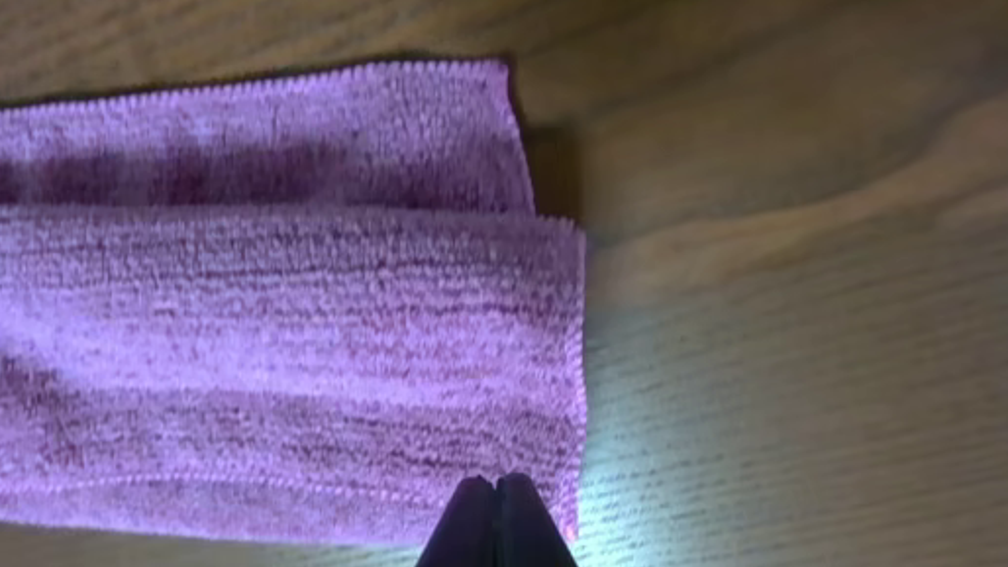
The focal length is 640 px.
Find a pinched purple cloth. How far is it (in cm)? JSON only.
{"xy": [224, 289], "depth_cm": 14.9}
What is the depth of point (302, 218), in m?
0.146
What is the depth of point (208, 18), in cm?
15.2
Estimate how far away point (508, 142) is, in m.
0.149
